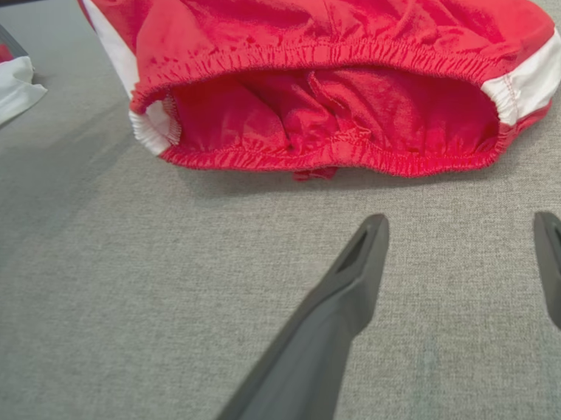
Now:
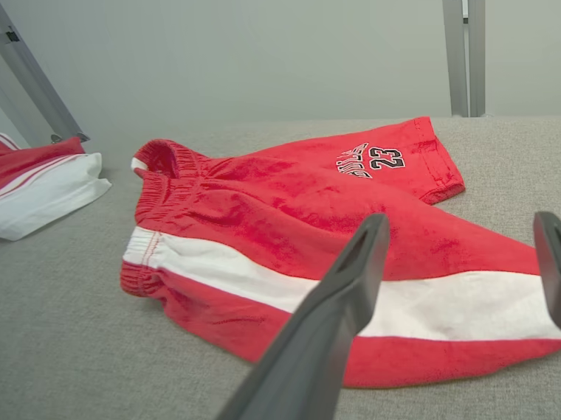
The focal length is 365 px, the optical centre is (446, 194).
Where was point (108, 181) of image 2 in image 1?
[43, 87]
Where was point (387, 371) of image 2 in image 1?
hidden
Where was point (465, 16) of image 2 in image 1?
out of view
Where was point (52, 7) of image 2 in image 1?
out of view
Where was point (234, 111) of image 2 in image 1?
hidden
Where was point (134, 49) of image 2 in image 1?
out of view
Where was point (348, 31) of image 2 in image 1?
out of view
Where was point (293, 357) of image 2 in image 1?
on the gripper
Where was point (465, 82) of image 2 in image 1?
out of view
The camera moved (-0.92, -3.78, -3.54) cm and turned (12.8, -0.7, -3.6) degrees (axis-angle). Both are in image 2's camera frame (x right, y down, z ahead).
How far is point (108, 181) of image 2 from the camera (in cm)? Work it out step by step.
Same point in image 1: (43, 87)
Lens distortion: too large to triangulate
Depth by eye ≈ 38.7 cm
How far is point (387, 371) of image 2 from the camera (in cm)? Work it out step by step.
Same point in image 1: hidden, so can't triangulate
Depth by eye ≈ 19.6 cm
